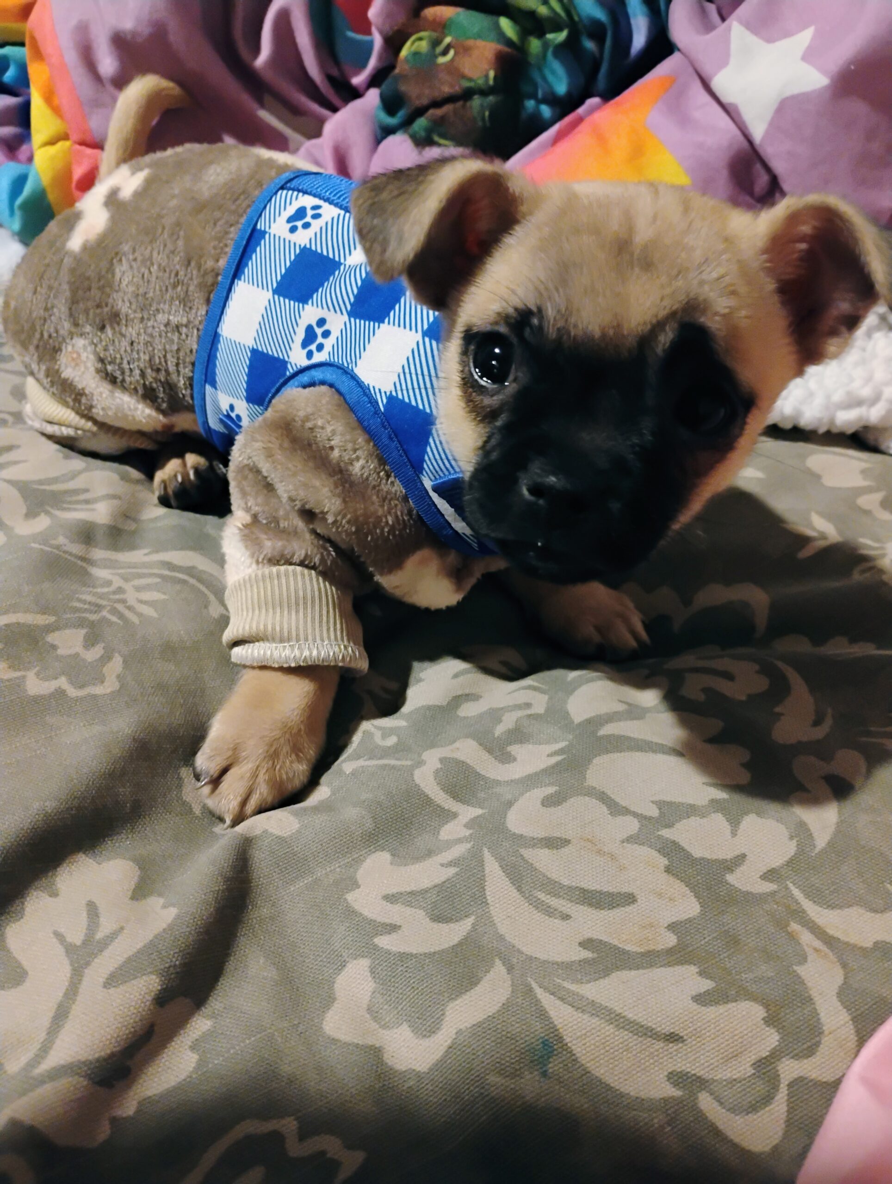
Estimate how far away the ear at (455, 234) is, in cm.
36.2
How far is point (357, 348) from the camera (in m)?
0.375
